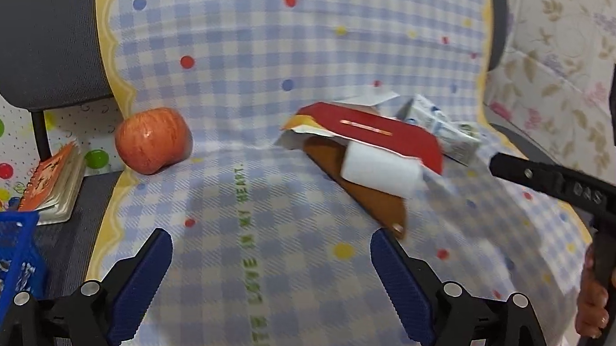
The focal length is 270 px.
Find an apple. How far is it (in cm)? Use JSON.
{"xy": [152, 140], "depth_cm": 25.3}
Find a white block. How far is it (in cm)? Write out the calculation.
Position in the image: (383, 171)
Edge pixels: (377, 190), (389, 151)
Apparent span = √((389 − 377)² + (190 − 151)²) = 41 px
True span ≈ 3.5 cm
Depth = focal length × true span ÷ apparent span = 270 × 3.5 ÷ 41 = 23.0 cm
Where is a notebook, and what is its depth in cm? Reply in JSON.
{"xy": [55, 185], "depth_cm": 21.5}
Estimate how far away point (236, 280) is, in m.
0.176
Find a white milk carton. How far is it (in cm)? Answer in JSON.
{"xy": [444, 131], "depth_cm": 28.5}
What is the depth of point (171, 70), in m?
0.267
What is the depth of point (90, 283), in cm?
6.7
